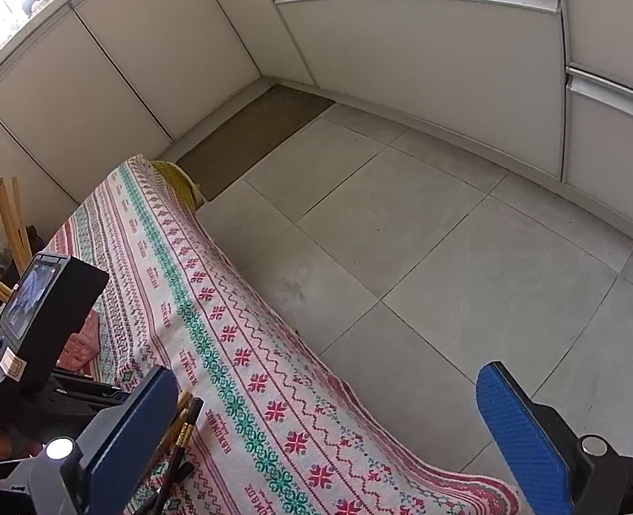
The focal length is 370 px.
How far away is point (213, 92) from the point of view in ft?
3.88

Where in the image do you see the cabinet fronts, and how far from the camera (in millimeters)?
(456, 17), 429 millimeters

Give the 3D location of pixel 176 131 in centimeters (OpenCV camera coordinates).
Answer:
(-48.6, -43.9, 118.3)

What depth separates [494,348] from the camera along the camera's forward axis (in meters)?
0.49

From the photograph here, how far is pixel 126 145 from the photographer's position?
1099 millimetres

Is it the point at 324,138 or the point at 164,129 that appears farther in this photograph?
the point at 164,129

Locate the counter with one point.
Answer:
(38, 22)

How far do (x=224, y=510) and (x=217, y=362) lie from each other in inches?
4.57

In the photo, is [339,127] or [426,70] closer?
[426,70]

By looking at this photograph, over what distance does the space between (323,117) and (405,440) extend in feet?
2.88

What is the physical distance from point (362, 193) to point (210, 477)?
0.65 meters

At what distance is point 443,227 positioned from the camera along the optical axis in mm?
646

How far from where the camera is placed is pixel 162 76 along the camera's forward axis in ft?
3.43

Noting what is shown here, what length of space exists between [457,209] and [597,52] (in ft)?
1.32

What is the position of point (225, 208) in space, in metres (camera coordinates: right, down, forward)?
(-0.239, -0.129, 0.960)

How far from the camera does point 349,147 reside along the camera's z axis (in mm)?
894

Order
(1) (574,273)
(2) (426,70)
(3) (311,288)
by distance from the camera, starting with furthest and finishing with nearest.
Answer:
1. (3) (311,288)
2. (2) (426,70)
3. (1) (574,273)

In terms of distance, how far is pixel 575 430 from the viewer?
1.203 feet

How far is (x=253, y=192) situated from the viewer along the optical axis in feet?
3.13
